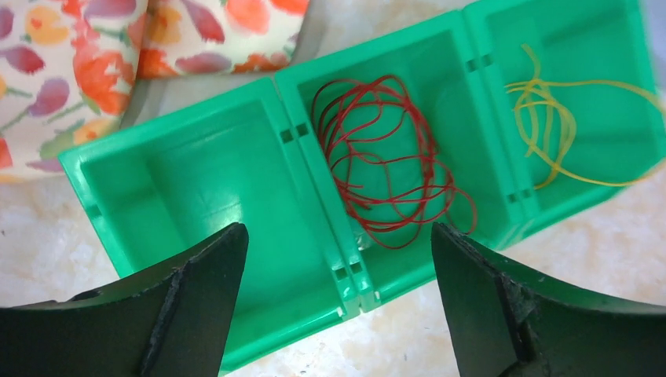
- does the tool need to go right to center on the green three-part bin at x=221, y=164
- No.
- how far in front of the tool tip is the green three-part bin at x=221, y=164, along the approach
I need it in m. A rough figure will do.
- The green three-part bin at x=221, y=164: 0.10 m.
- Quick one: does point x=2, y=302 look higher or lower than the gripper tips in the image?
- In the image, point x=2, y=302 appears lower than the gripper tips.
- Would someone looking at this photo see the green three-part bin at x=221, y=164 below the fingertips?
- No.
